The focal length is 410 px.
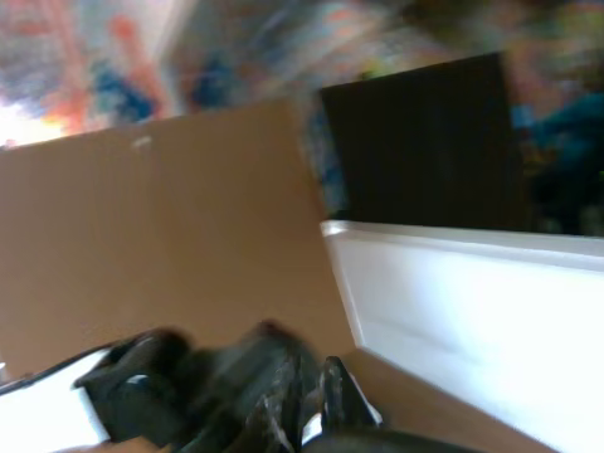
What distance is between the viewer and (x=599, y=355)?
571 mm

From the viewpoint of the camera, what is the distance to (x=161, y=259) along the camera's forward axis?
0.954 metres

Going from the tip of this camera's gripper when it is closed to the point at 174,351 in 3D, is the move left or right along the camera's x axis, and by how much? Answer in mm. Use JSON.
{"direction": "left", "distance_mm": 103}

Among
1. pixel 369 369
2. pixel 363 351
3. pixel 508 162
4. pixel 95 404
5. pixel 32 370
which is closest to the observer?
pixel 95 404

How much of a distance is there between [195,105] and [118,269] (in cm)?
191.2

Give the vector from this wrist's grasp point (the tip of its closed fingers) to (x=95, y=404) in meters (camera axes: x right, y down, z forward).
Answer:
(-0.146, 0.088, 0.190)

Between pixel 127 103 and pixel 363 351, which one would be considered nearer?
pixel 363 351

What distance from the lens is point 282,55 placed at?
2.730 metres

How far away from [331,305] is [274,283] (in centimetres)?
19.2

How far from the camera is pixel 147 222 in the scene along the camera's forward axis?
36.96 inches

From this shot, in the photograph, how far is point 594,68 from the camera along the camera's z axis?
6.520 ft

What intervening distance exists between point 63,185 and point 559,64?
7.905 ft

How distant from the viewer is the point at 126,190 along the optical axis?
919 mm

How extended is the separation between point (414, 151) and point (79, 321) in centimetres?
97.6

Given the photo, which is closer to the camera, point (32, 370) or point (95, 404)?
point (95, 404)

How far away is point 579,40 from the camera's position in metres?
2.025

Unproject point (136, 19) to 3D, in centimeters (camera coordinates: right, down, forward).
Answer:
(-96.3, -120.9, 240.7)

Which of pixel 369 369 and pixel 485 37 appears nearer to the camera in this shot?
pixel 369 369

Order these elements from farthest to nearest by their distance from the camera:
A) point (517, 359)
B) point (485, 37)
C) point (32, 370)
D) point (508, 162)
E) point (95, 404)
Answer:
point (485, 37) → point (508, 162) → point (32, 370) → point (517, 359) → point (95, 404)

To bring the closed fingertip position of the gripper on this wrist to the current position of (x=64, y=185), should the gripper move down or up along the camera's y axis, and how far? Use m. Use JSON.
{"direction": "up", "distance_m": 0.120}

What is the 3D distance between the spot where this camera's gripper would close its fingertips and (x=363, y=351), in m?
1.139

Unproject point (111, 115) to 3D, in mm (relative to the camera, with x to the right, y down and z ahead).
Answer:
(-1104, -647, 2407)

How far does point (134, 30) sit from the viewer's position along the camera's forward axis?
242.4cm

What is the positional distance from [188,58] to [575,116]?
86.53 inches

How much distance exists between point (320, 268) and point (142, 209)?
48.8 centimetres

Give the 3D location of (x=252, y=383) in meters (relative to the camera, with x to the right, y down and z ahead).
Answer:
(-0.036, 0.114, 0.297)

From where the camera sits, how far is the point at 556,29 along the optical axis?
83.72 inches
